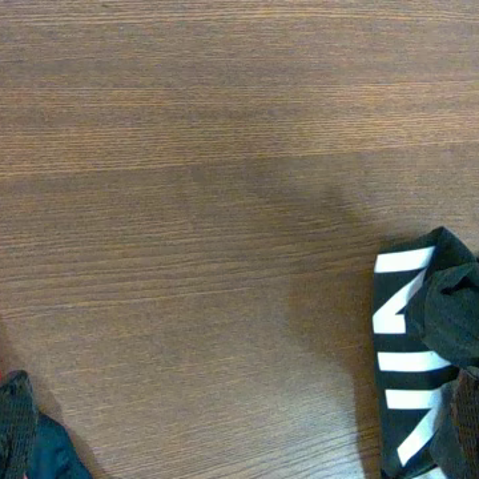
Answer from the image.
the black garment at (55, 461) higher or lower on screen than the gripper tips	lower
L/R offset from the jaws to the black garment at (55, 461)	left by 136 mm
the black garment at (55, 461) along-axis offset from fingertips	133 mm
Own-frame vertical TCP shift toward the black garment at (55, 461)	down
